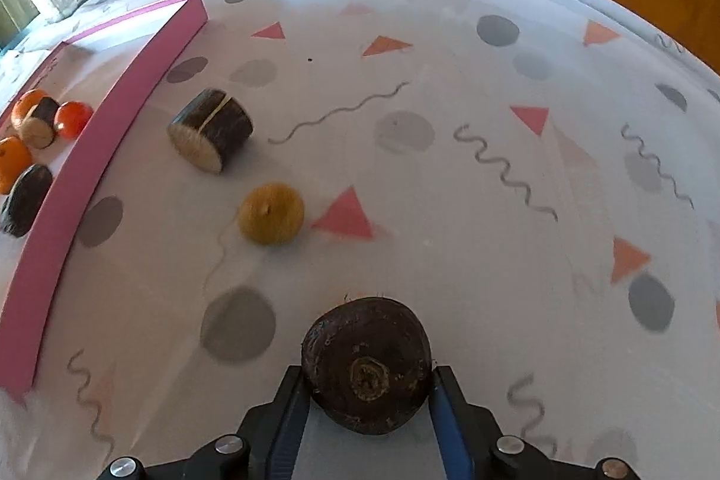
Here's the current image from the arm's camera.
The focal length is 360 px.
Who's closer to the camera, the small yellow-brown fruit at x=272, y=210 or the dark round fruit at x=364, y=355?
The dark round fruit.
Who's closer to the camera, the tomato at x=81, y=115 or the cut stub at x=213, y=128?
The cut stub.
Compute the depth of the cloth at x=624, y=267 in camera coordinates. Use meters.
0.145 meters.
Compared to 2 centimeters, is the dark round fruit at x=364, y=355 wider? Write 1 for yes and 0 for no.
1
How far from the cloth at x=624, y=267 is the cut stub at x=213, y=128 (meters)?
0.201 meters.
